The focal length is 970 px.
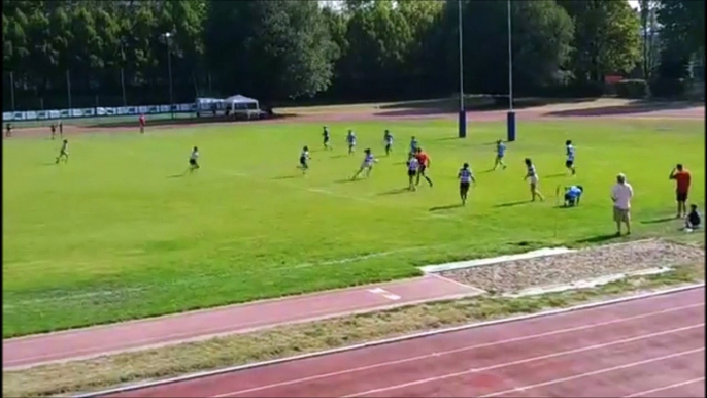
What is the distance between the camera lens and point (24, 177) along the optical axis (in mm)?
35938

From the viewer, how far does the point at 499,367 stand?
12781 millimetres

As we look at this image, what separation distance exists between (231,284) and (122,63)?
62.8 metres

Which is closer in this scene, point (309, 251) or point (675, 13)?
point (309, 251)

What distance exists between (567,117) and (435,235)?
43101 mm

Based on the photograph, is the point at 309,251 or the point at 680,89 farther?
the point at 680,89

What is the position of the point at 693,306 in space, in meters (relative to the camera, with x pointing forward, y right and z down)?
(15.70, 5.50, 1.75)

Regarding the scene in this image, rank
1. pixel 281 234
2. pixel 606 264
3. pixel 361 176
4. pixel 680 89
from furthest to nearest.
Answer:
pixel 680 89 → pixel 361 176 → pixel 281 234 → pixel 606 264

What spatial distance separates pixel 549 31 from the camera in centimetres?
7362

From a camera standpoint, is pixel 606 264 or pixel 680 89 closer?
pixel 606 264

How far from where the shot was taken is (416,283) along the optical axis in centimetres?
1811

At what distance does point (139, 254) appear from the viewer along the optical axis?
2142cm

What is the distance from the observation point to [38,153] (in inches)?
1783

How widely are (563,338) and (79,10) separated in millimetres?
65849

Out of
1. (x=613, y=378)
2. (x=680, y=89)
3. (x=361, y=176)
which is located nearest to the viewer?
(x=613, y=378)

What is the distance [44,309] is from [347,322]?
207 inches

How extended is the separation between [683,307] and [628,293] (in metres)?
1.22

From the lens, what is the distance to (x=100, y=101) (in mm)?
78000

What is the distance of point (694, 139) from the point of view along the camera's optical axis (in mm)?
41312

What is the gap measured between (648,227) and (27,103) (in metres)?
61.2

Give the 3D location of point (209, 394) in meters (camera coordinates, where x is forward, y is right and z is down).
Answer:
(12.20, -1.81, 2.46)

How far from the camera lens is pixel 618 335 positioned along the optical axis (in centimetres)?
1412

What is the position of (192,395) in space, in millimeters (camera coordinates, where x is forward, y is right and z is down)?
(12219, -2034, 2476)
